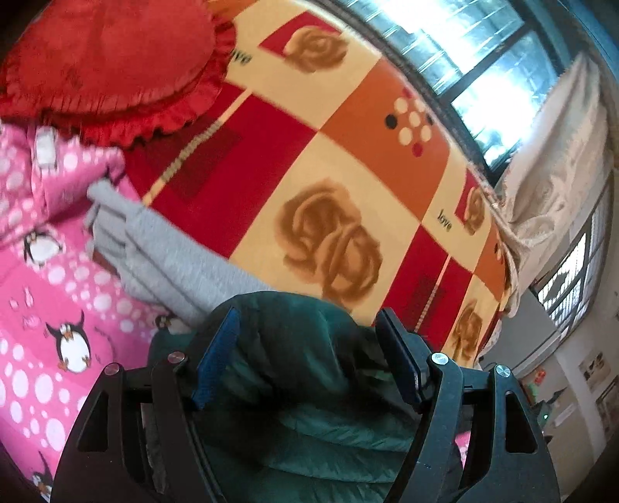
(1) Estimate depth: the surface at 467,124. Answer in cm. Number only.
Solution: 79.0
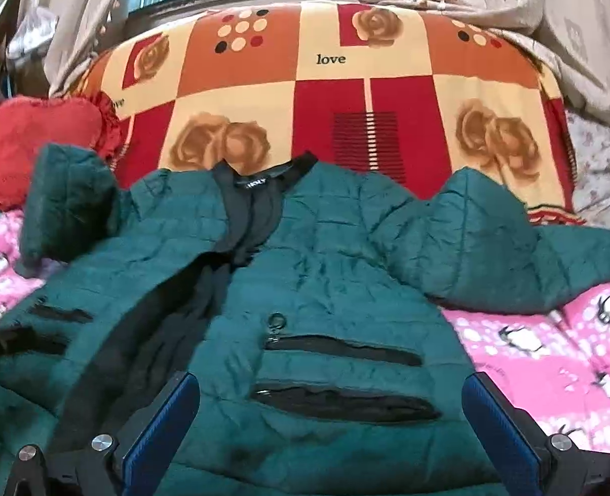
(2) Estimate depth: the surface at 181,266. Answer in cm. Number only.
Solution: 33.0
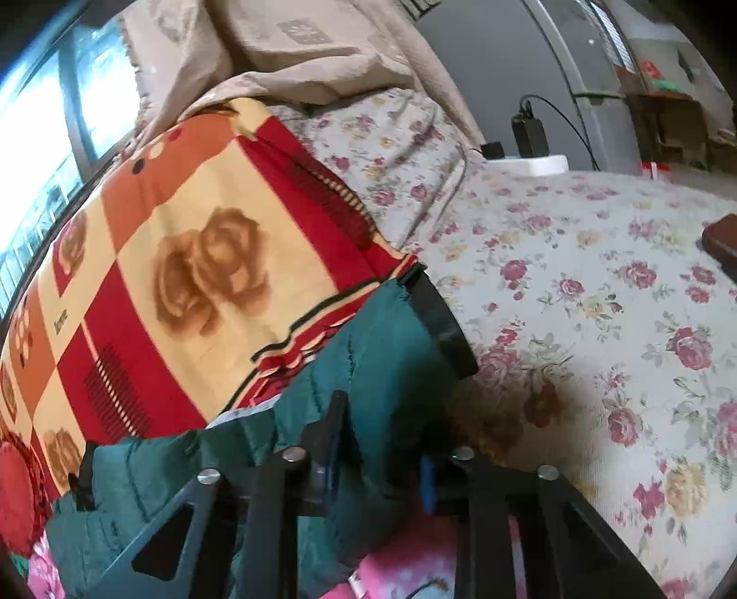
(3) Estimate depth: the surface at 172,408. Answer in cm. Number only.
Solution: 27.8
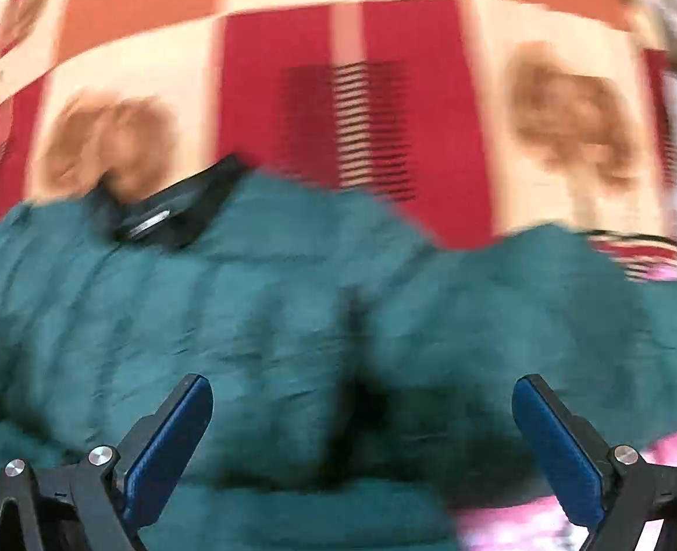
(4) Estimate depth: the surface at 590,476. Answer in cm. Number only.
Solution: 5.6
